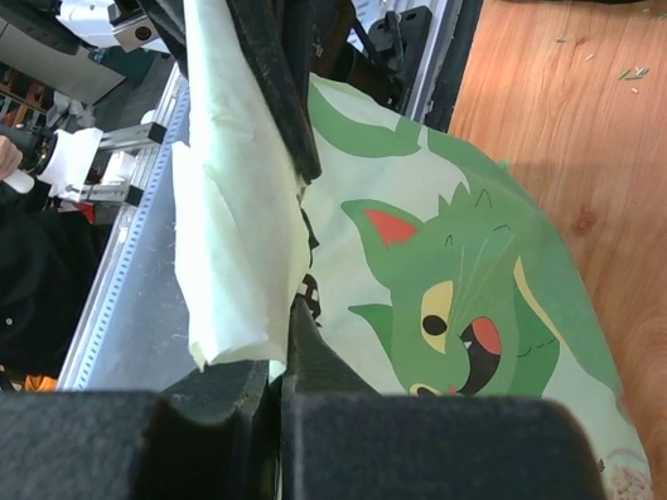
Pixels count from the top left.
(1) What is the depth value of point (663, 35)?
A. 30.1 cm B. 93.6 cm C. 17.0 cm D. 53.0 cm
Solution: A. 30.1 cm
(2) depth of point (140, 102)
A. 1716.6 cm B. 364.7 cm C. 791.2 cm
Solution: B. 364.7 cm
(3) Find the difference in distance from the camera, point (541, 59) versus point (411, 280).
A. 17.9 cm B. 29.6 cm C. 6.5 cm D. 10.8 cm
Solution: A. 17.9 cm
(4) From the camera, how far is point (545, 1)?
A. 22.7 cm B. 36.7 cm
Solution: B. 36.7 cm
